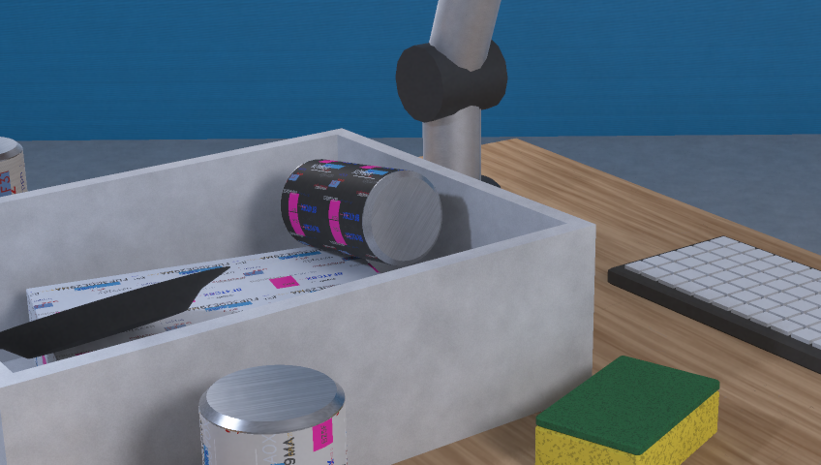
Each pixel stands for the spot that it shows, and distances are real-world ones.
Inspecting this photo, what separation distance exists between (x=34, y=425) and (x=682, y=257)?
0.602 meters

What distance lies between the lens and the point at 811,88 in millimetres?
4204

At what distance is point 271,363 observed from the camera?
82.7 centimetres

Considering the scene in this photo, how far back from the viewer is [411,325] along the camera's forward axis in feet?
2.887

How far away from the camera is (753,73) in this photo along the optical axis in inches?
165.13

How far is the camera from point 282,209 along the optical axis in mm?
1083

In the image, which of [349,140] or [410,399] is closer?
[410,399]

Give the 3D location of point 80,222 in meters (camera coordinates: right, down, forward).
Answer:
(-0.236, -0.007, 1.053)

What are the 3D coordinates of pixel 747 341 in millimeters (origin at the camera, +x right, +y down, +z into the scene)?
(243, 78, 1059)

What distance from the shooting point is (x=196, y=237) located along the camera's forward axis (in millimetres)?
1112

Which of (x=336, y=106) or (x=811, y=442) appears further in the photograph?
(x=336, y=106)

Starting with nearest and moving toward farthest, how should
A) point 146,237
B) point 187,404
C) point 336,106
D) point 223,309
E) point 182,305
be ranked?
point 187,404 < point 182,305 < point 223,309 < point 146,237 < point 336,106

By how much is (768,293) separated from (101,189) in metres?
0.500

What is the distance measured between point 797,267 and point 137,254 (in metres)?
0.510

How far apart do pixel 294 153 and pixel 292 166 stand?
1.0cm

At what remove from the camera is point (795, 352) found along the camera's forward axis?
1.023 m

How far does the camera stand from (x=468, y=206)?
1.039 m
